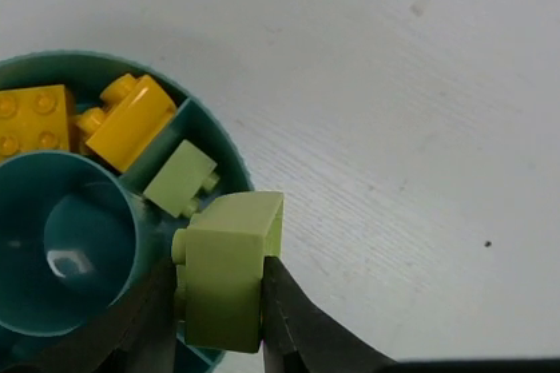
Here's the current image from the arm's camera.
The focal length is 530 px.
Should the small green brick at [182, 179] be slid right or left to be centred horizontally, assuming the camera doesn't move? Right
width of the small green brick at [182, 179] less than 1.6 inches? Yes
